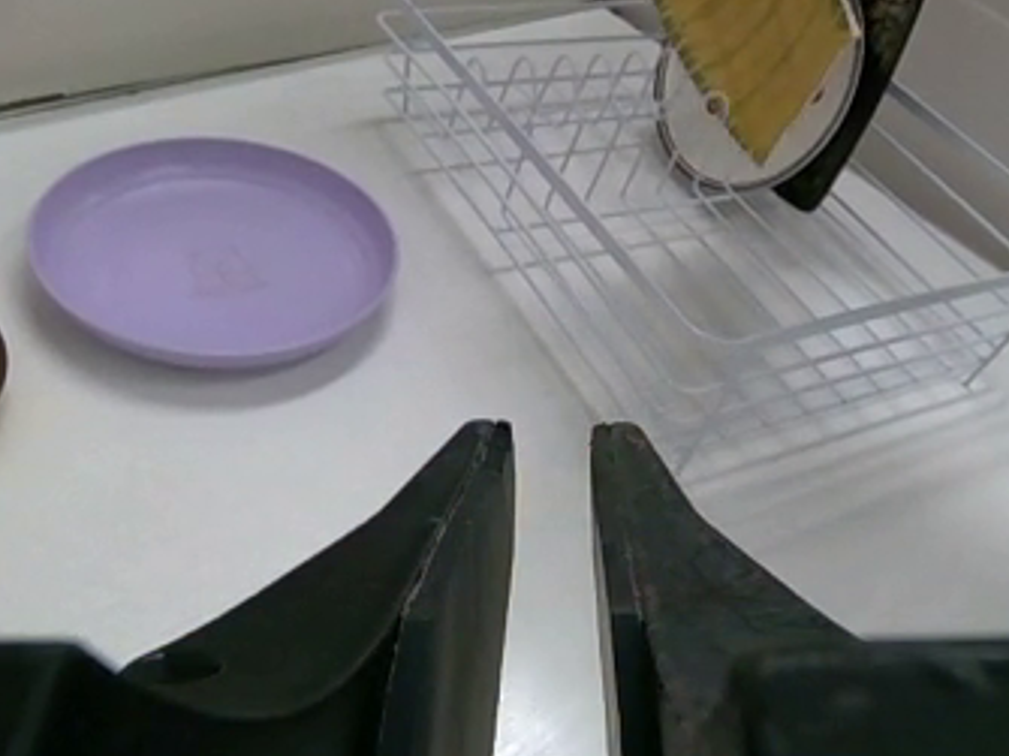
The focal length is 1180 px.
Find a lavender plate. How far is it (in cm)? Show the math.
Position in the image: (200, 251)
Endpoints: (31, 254), (396, 254)
Size in the image = 396 - 31 = 365 px
Actual size ~ 19.4 cm
Depth = focal length * actual size / size in the image = 1180 * 19.4 / 365 = 62.7 cm
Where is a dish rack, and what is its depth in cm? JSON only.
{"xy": [742, 302], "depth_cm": 76.3}
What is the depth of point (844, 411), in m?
0.70
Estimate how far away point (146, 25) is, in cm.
80.2
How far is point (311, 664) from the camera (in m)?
0.07
